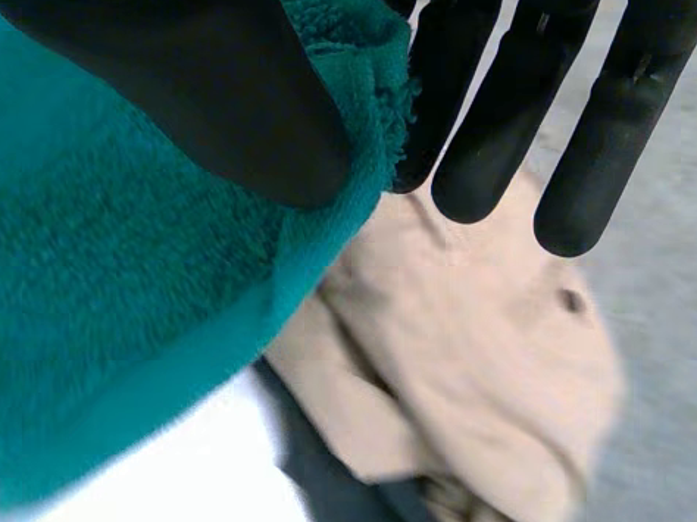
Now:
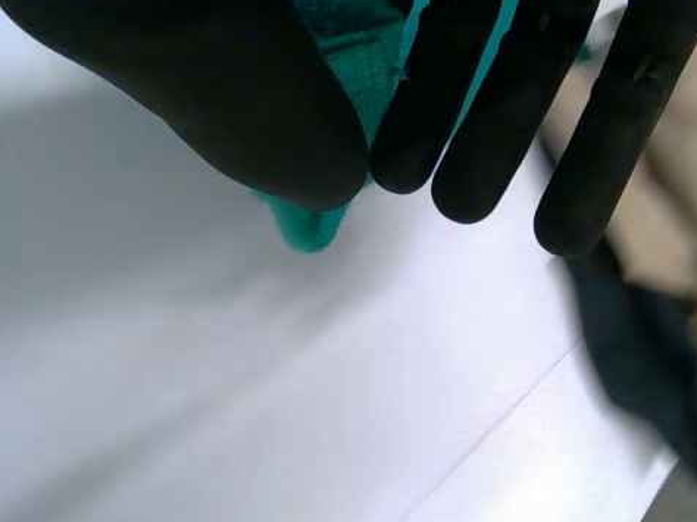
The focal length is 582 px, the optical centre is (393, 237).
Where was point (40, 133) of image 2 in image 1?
out of view
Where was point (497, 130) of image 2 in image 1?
moved
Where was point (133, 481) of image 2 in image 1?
out of view
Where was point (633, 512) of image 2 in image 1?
out of view
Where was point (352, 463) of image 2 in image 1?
out of view
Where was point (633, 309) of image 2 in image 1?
[368, 503]
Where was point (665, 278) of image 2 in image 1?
[388, 468]
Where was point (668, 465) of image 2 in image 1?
out of view
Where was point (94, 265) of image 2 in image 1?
out of view
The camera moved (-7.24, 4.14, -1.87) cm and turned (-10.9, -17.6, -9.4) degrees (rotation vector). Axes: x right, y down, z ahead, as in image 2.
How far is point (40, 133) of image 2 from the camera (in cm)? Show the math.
In image 1: out of view, so can't triangulate
Depth by eye ≈ 18.0 cm
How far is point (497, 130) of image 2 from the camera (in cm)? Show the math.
In image 1: it moved, so can't triangulate
Depth by eye ≈ 12.5 cm
